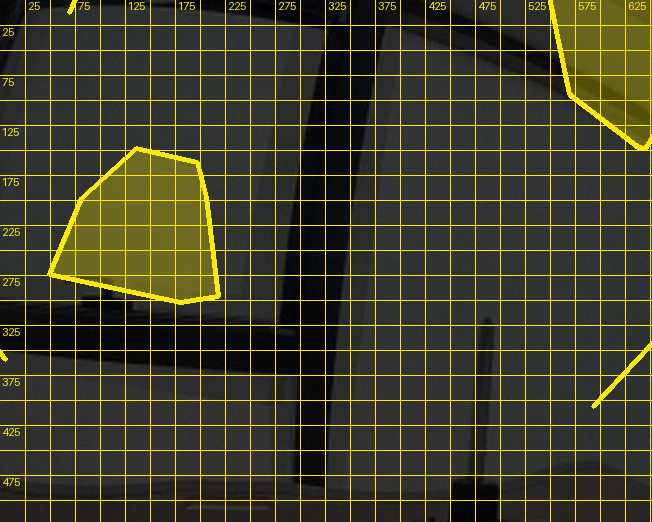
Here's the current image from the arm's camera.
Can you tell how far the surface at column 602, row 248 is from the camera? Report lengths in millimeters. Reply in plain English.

I'd say 1015 mm.

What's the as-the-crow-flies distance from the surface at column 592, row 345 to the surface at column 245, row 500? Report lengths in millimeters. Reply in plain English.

Roughly 1090 mm in a straight line.

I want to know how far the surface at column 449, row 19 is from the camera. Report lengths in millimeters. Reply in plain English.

About 946 mm from the camera.

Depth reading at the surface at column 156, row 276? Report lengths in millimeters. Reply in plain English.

Depth: 899 mm.

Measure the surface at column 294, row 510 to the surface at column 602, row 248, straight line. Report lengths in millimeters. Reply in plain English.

roughly 1145 mm

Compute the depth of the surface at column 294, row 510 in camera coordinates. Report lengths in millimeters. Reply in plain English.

Looks like 461 mm.

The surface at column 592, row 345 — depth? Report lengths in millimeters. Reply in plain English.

Roughly 997 mm from the viewpoint.

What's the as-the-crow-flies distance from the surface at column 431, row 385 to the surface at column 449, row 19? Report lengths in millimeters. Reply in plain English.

The distance is about 989 mm.

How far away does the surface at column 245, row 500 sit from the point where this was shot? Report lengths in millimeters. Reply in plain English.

It's about 484 mm away.

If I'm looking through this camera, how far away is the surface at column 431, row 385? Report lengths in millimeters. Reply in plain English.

The surface at column 431, row 385 sits about 941 mm away.

